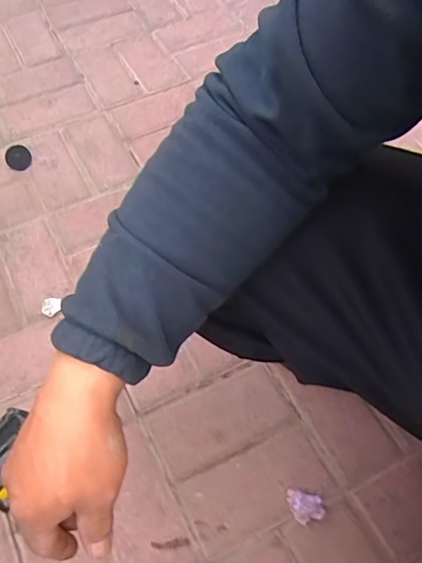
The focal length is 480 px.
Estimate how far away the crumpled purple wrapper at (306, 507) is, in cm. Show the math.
Edge pixels: (289, 506), (325, 506)
True size ≈ 4.5 cm
Size in pixels = 325 - 289 = 36 px
Distance from the camera = focal length × true size / size in pixels = 480 × 4.5 / 36 = 60.0 cm
